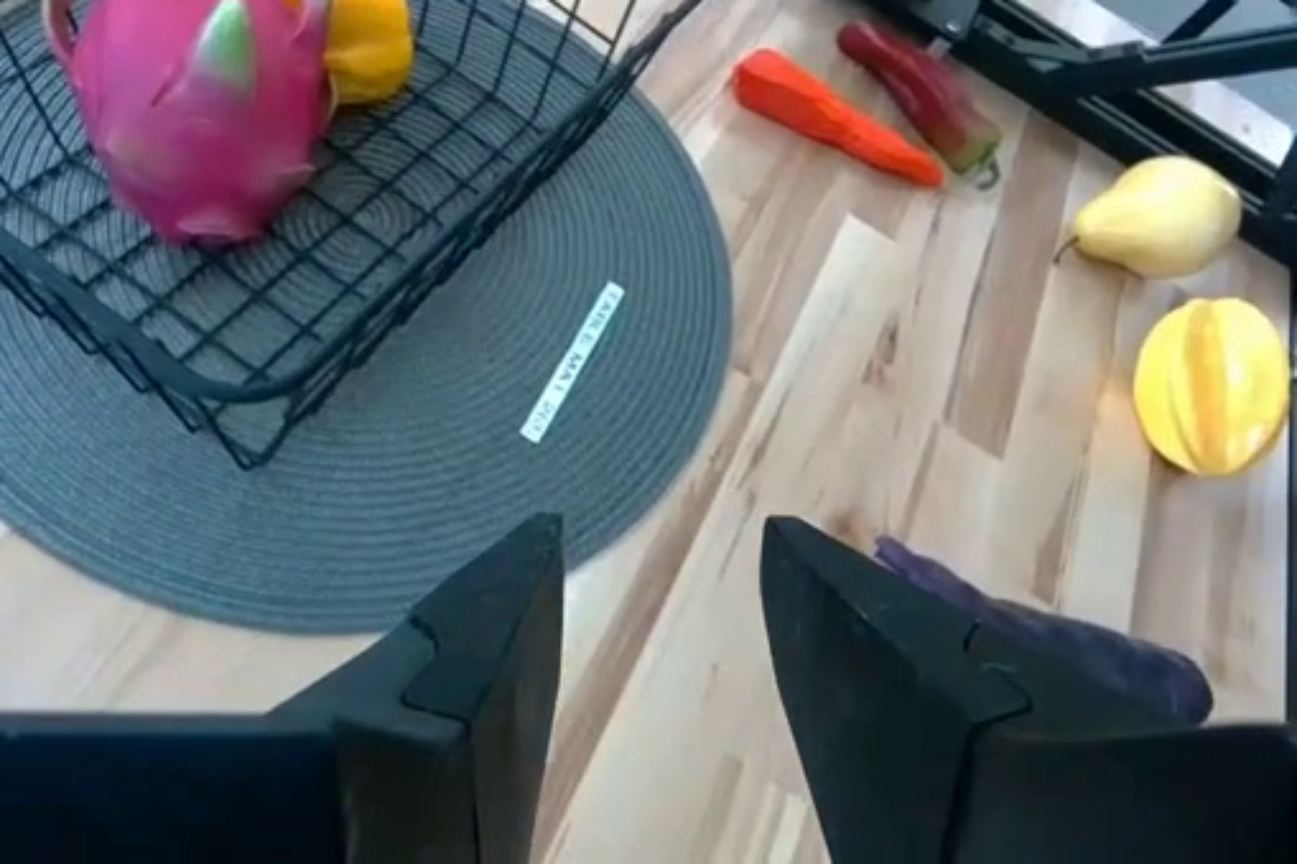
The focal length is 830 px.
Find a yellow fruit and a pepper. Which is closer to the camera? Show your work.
Yellow fruit: pixel (1216, 368), depth: about 43.4 cm
Pepper: pixel (928, 90), depth: about 51.2 cm
Depths: 43.4 < 51.2
Closer to the camera: yellow fruit
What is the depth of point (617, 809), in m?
0.30
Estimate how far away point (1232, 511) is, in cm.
46.0
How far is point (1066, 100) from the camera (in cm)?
56.7
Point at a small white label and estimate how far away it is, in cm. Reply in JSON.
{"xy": [600, 317], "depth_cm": 39.4}
